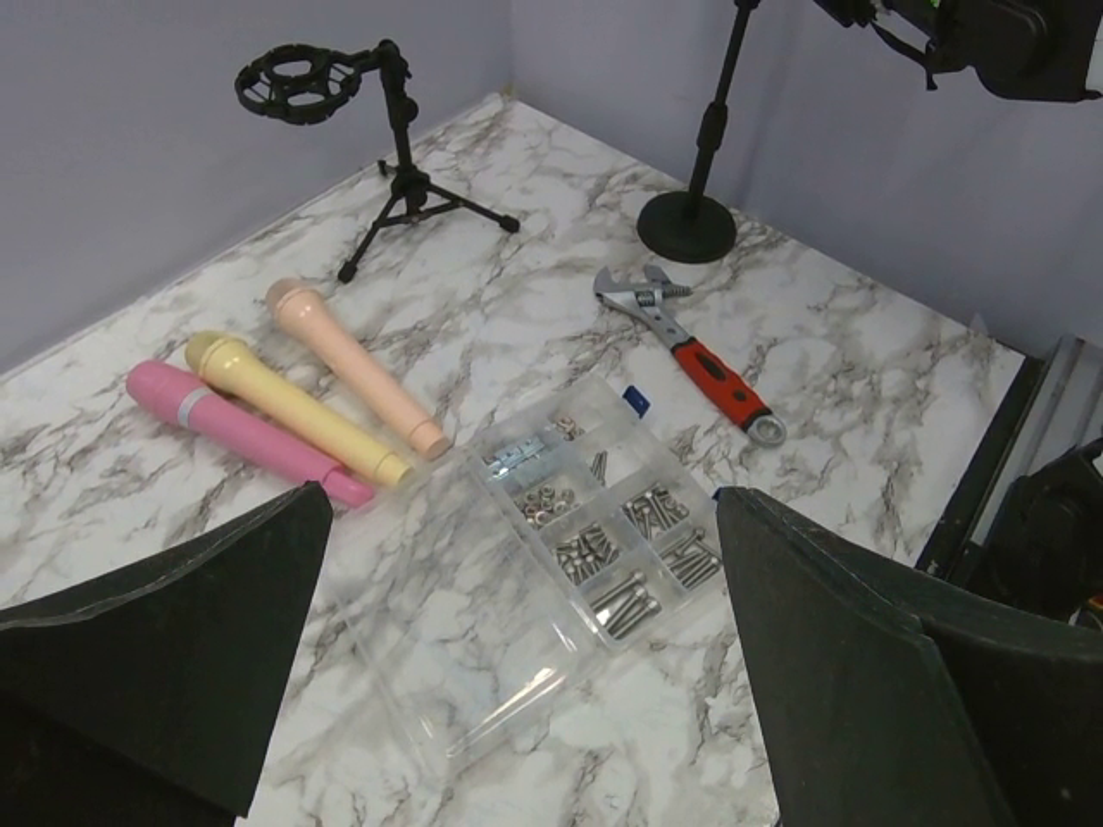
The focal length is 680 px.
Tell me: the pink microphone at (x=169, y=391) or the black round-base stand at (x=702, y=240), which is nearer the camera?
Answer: The pink microphone is closest.
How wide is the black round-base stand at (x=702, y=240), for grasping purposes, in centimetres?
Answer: I'd say 10.8 centimetres.
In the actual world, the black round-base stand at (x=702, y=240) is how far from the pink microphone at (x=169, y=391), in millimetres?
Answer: Somewhere around 538 millimetres.
